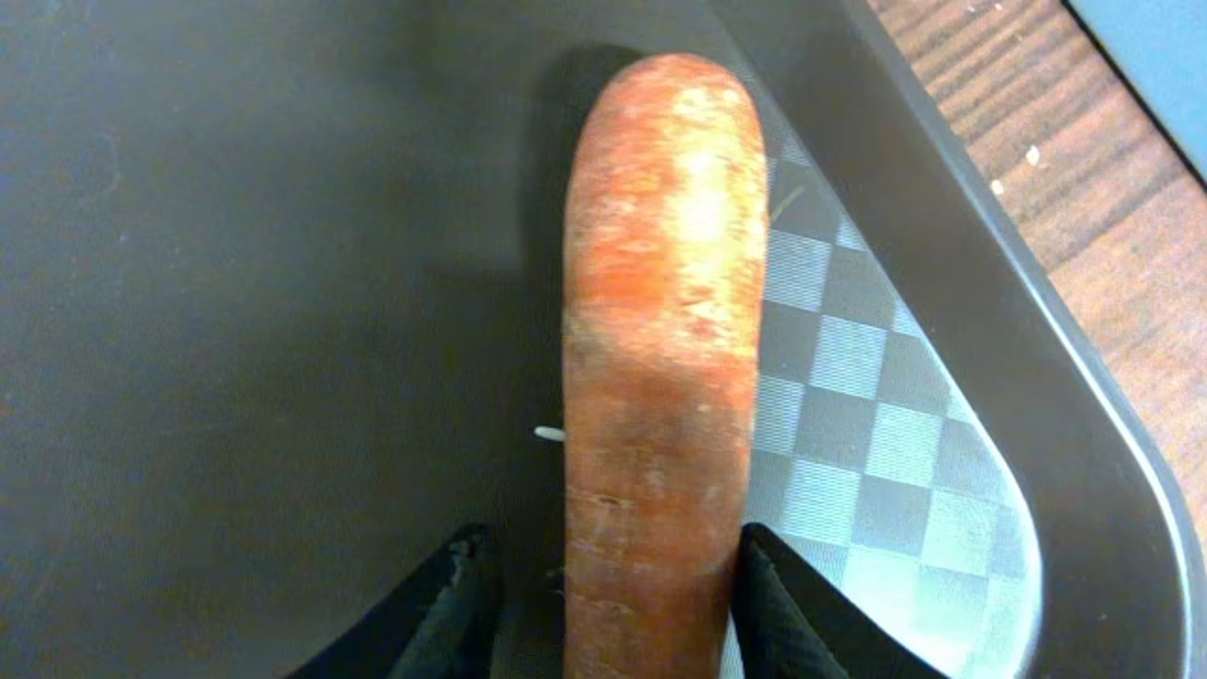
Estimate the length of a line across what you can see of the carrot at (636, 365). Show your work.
Physical size: about 2.6 cm
Endpoints: (564, 364), (755, 367)
Size in pixels = sqrt((755 - 564)^2 + (367 - 364)^2) = 191 px
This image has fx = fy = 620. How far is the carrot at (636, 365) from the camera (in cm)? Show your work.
Distance from the camera = focal length * physical size / size in pixels = 620 * 2.6 / 191 = 8.4 cm
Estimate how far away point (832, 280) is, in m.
0.107
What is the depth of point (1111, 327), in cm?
11.0
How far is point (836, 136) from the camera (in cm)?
10.6
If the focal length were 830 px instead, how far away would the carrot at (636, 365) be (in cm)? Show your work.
Distance from the camera = focal length * physical size / size in pixels = 830 * 2.6 / 191 = 11.3 cm
